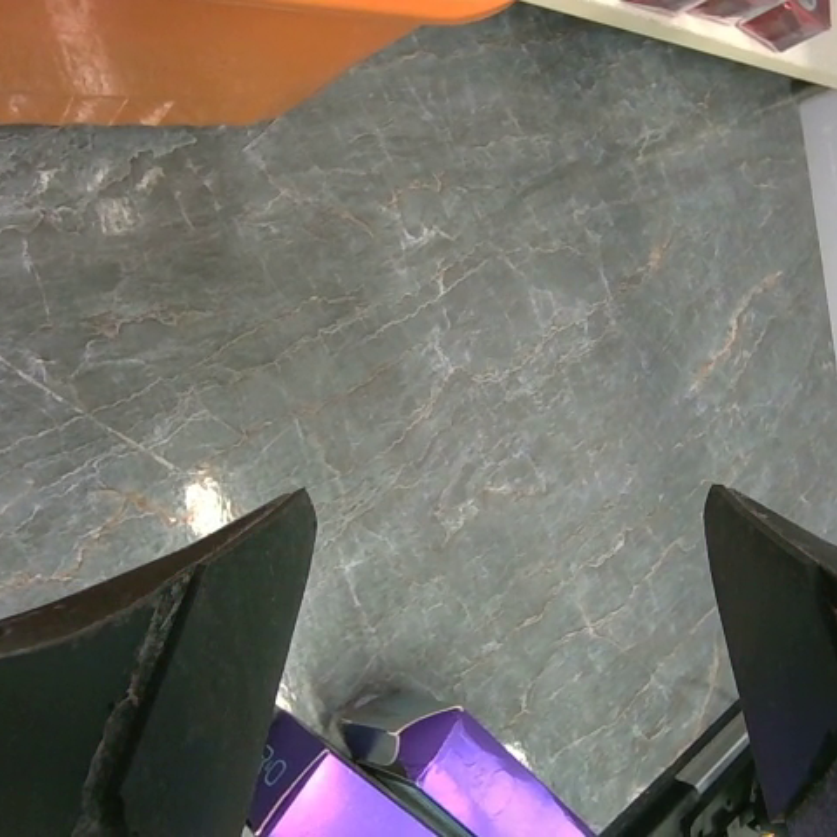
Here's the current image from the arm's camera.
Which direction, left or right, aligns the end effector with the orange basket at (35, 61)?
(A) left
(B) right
(A)
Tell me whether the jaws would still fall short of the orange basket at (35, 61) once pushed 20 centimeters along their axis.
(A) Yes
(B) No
(B)
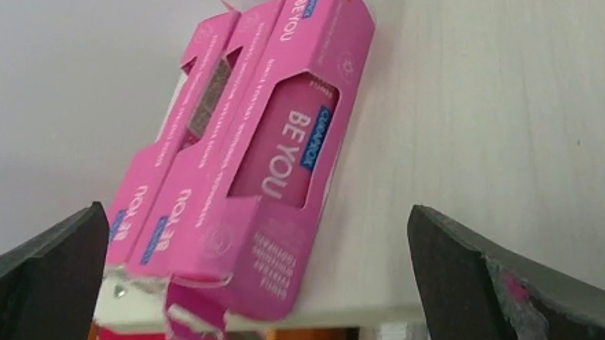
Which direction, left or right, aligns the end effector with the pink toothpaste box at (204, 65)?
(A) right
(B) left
(B)
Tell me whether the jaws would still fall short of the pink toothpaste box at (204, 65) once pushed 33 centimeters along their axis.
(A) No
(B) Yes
(A)
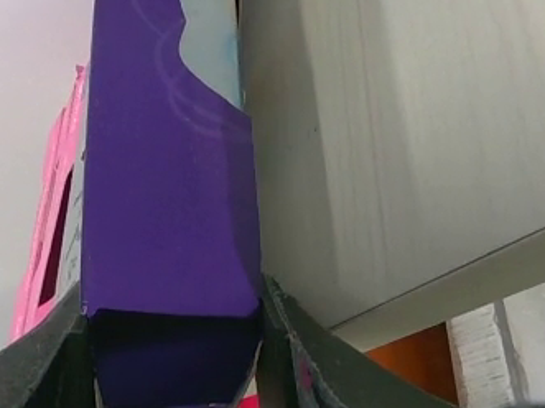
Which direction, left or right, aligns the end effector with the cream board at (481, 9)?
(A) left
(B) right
(B)
